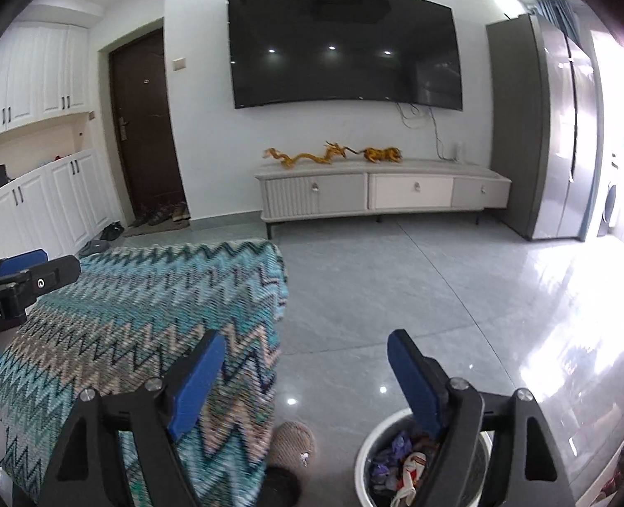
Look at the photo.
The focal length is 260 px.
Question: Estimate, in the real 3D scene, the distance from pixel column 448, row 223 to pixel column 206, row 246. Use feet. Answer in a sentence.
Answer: The estimated distance from pixel column 206, row 246 to pixel column 448, row 223 is 5.4 feet.

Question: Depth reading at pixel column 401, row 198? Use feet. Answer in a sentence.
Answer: The camera sees pixel column 401, row 198 at a depth of 4.8 feet.

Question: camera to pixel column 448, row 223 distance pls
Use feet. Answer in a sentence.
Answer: The distance between the lens and pixel column 448, row 223 is 5.3 feet.

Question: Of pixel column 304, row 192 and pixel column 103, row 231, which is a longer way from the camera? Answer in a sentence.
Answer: Between pixel column 304, row 192 and pixel column 103, row 231, the one lying at greater depth is pixel column 103, row 231.

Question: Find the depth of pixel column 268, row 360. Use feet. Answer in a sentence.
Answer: In this image, the depth of pixel column 268, row 360 is roughly 0.9 feet.

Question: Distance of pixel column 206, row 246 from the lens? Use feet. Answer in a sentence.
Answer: The distance between the lens and pixel column 206, row 246 is 1.5 feet.

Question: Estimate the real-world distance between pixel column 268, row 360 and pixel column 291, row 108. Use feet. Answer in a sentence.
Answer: The vector from pixel column 268, row 360 to pixel column 291, row 108 has a length of 5.0 feet.

